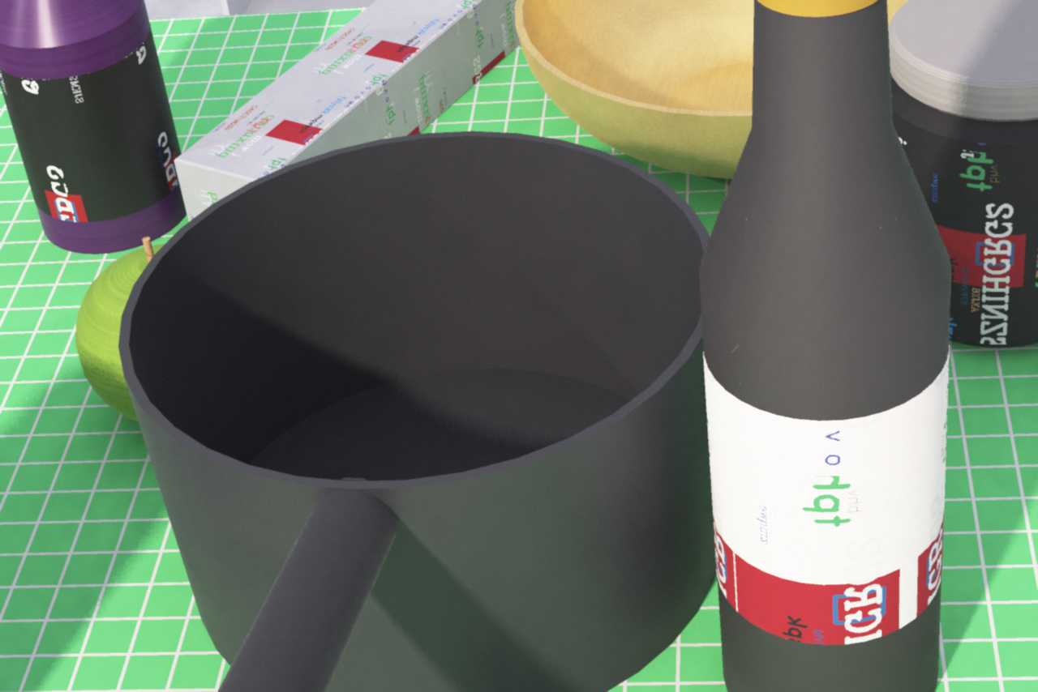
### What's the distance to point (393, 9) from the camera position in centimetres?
83.8 centimetres

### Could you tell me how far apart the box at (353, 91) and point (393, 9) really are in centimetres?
6.6 centimetres

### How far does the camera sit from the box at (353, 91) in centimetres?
78.7 centimetres

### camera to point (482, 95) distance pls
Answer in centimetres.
84.3 centimetres

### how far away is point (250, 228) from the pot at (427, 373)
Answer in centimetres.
9.2 centimetres

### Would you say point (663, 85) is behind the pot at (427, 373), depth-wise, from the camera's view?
yes

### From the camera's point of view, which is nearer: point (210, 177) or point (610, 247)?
point (610, 247)

